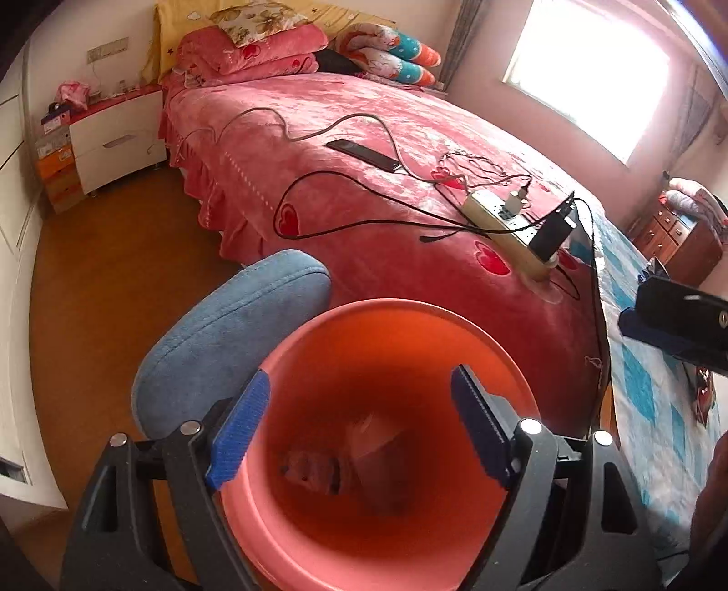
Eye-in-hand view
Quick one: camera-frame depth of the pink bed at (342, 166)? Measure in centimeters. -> That's 40.2 centimeters.
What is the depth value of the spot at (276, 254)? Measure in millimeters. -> It's roughly 256 millimeters from the lens.
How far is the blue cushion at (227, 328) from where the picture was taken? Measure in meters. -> Depth: 0.205 meters.
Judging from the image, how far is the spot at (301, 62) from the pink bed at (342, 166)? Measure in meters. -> About 1.227 meters, straight-line.
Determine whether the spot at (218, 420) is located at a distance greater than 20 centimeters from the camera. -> no
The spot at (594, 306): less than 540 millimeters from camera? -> yes
